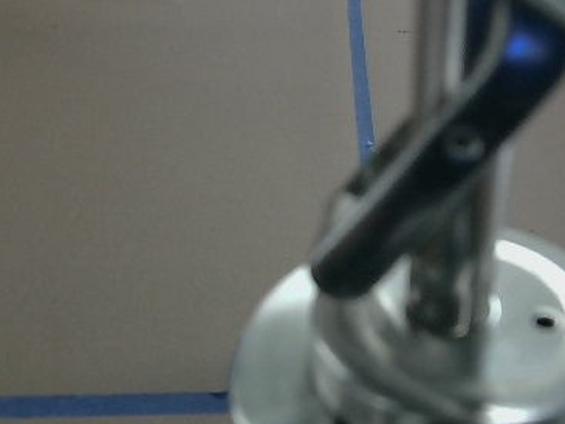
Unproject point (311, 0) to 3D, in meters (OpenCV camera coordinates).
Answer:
(0.024, -0.165, 0.569)

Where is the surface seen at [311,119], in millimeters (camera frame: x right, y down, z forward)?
(18, -56, 436)

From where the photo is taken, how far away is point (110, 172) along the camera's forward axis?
1.305 feet

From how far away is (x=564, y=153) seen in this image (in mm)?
404

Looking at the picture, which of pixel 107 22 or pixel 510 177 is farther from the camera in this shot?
pixel 107 22

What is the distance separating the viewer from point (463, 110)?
0.115 m

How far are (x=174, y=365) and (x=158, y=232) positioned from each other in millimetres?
85

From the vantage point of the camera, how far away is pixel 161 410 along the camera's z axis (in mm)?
278

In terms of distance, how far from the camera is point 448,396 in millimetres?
131

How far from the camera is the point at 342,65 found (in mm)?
488

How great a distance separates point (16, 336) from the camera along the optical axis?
1.016 feet

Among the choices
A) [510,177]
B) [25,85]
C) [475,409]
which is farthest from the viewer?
[25,85]

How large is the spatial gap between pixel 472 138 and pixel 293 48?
15.93 inches

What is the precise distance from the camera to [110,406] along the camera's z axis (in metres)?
0.281

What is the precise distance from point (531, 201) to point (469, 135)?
27.4 centimetres

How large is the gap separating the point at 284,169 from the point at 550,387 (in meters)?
0.278

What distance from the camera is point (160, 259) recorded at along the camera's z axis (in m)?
0.344

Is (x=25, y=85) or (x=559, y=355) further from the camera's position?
(x=25, y=85)

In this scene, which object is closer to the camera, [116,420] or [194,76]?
[116,420]

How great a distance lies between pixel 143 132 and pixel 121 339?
0.158 m

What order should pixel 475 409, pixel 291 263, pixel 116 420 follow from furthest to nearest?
1. pixel 291 263
2. pixel 116 420
3. pixel 475 409

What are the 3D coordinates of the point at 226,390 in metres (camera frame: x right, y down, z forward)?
(-0.022, 0.071, 0.284)

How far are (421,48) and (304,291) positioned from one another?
7.0 centimetres
